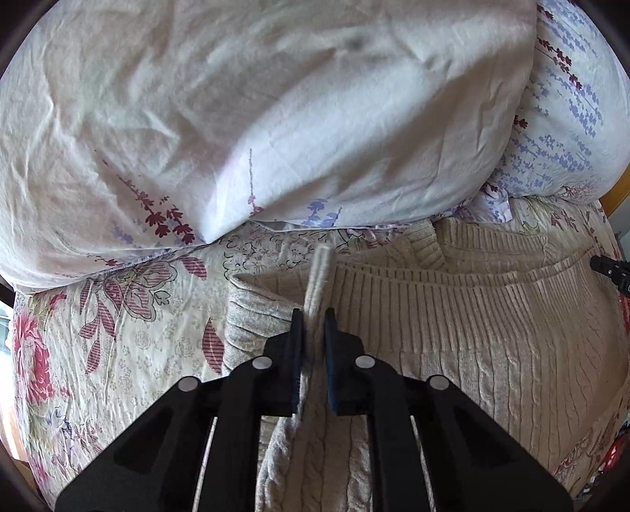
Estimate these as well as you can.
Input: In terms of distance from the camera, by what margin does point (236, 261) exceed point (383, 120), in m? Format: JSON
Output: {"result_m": 0.082}
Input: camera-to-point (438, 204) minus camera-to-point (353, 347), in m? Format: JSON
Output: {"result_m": 0.044}
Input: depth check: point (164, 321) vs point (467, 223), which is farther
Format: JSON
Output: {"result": "point (467, 223)"}
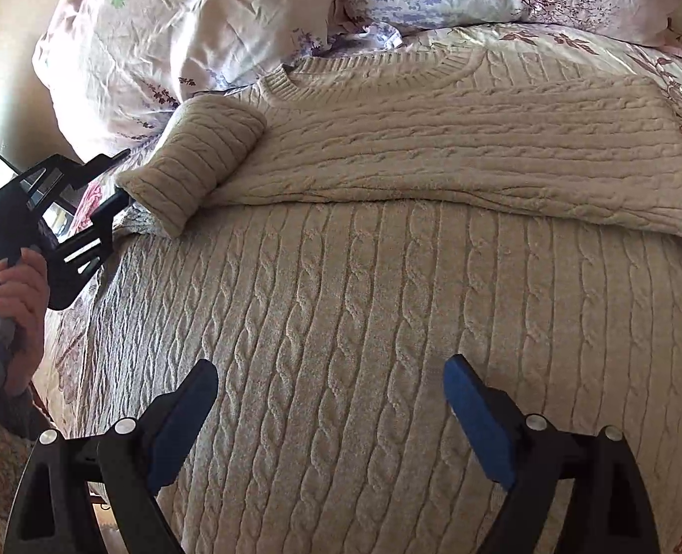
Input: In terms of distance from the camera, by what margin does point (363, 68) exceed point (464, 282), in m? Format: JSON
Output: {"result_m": 0.110}
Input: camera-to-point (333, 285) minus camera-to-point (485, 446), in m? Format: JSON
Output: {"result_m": 0.073}
